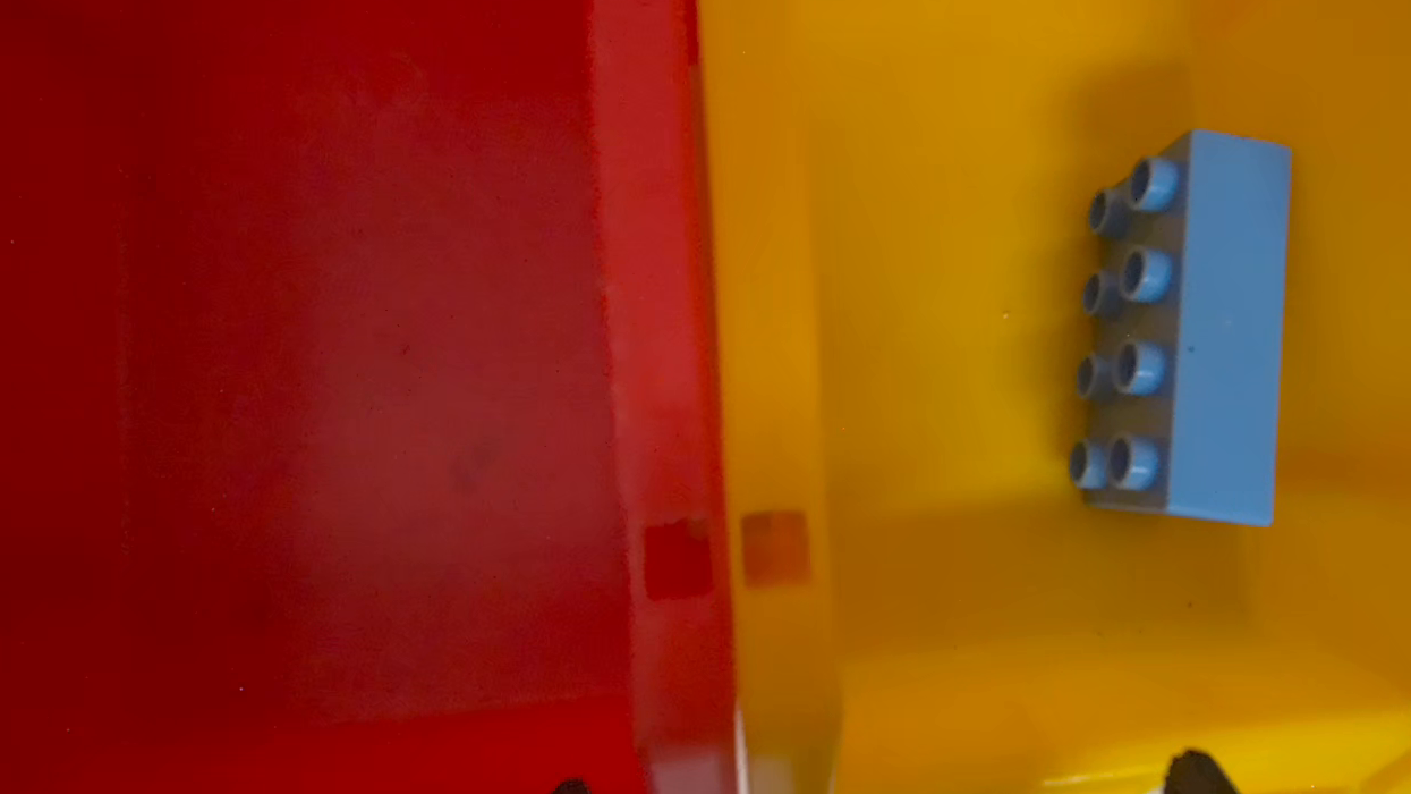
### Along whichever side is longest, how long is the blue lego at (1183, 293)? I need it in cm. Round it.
6 cm

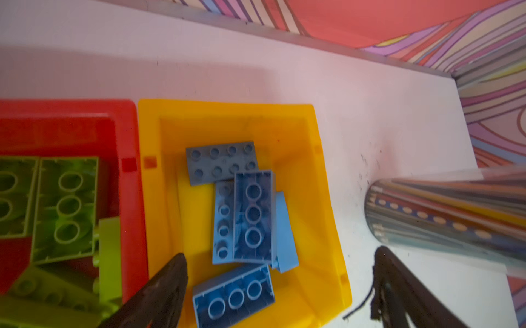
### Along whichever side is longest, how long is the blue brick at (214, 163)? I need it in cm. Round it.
6 cm

